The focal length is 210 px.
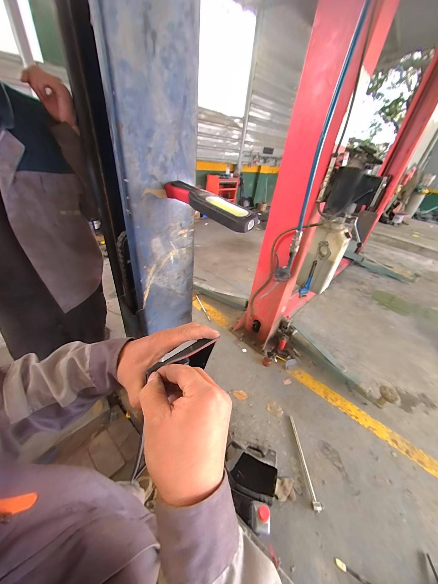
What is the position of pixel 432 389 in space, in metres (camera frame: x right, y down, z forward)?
(1.668, 0.765, 1.611)

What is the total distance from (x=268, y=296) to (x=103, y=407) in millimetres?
1341

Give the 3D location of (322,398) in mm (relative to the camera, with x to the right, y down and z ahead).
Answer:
(742, 763, 1477)

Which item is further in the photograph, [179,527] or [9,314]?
[9,314]

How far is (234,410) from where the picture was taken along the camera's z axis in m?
1.339

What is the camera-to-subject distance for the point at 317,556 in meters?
0.885

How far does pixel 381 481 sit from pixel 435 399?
0.879 m

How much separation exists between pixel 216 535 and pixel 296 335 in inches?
68.85

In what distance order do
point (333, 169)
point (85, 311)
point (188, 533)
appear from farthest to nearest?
point (333, 169) > point (85, 311) > point (188, 533)

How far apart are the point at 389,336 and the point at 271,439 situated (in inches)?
68.64

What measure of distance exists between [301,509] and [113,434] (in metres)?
1.046

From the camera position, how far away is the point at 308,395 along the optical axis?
1.487 metres

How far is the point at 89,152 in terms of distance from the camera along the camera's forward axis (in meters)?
0.565

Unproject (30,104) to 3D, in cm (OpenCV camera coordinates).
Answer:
(-51.4, -51.2, 56.1)

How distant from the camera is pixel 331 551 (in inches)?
35.56

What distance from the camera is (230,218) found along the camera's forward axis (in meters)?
0.436

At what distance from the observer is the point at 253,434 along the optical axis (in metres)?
1.245

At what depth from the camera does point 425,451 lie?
1.278m

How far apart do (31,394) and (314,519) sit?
53.62 inches

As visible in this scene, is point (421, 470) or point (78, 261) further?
point (421, 470)

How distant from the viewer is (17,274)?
68.5 cm

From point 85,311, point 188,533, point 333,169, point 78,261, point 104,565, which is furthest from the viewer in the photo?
point 333,169
